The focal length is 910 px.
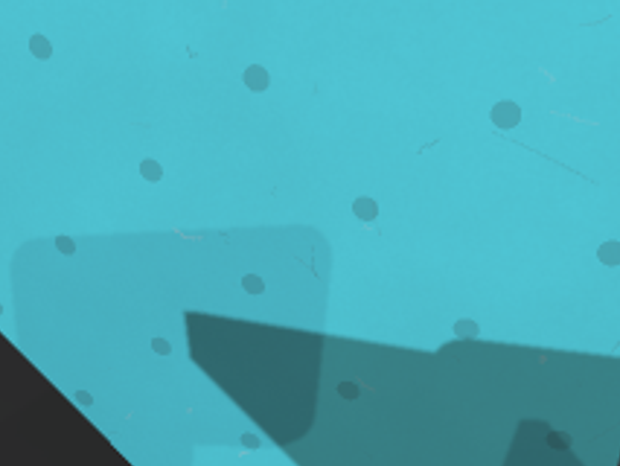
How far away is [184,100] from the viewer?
14.0cm

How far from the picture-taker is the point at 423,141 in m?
0.132

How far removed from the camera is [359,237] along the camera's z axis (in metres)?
0.143

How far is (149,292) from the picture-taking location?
0.160 meters

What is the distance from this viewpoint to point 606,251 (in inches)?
5.19

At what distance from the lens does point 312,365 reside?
157 mm

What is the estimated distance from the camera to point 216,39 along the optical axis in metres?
0.134

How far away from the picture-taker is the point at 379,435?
0.526 feet

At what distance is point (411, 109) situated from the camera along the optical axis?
0.428ft
